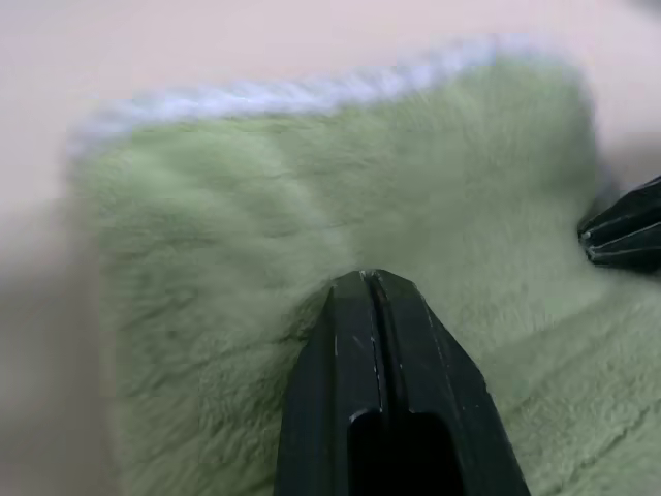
Question: How far is it from the spot at (562, 397) over to the towel @ (341, 196)? I need it in mm.
Answer: 66 mm.

Question: What depth does the camera see the towel @ (341, 196) at? I need it in mm.
Answer: 103 mm.

Question: quick check: the spot at (290, 288) or the spot at (501, 179) closer to cam?
Answer: The spot at (290, 288).

Question: Which of the spot at (562, 397) and the spot at (423, 233) is the camera farther from?
Answer: The spot at (423, 233).

Question: How far is the spot at (501, 179) to the spot at (526, 446)? I need it in mm.
Answer: 72 mm.

Question: Estimate how far from the lens the spot at (228, 134) is. I need it in mm.
Answer: 98 mm.

